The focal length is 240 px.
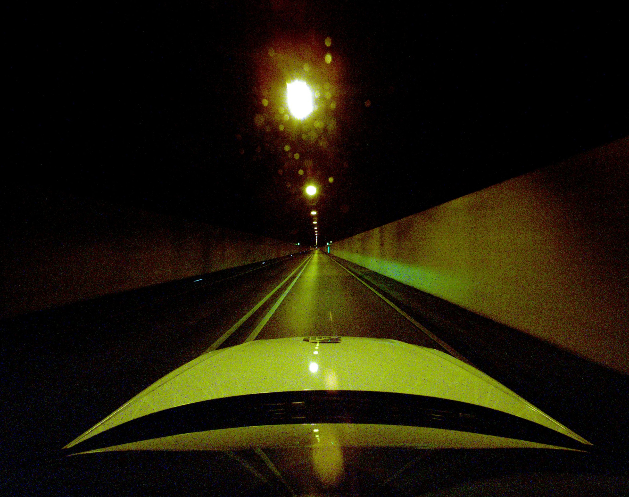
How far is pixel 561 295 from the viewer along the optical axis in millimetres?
3268

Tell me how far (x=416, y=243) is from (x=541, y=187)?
473cm

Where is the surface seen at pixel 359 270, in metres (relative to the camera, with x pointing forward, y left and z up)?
(14.06, -2.44, -1.40)

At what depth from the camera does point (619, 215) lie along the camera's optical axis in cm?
266

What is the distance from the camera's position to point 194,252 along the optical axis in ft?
38.1

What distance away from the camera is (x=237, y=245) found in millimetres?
17724

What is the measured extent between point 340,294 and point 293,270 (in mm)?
9059

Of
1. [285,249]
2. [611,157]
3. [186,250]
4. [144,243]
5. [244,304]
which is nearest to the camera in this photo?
[611,157]

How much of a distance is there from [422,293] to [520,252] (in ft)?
11.0

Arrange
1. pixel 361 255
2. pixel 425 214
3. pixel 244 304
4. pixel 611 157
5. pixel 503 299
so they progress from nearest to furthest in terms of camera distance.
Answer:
1. pixel 611 157
2. pixel 503 299
3. pixel 244 304
4. pixel 425 214
5. pixel 361 255

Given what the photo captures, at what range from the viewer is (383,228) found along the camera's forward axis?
40.7 feet

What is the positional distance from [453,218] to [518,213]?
2006 mm

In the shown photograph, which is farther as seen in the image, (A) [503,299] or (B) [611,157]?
(A) [503,299]

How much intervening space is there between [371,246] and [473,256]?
10.2m

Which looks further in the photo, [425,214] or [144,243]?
[144,243]

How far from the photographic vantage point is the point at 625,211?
8.57ft

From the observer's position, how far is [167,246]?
31.3ft

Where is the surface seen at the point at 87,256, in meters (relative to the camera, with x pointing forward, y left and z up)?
(6.22, 6.13, -0.25)

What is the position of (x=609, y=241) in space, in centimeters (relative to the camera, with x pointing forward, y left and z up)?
(274, -338, 7)

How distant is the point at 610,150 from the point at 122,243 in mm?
10639

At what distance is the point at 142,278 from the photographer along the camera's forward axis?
8.20m

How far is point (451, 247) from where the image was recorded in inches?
237

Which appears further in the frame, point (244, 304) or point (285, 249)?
point (285, 249)
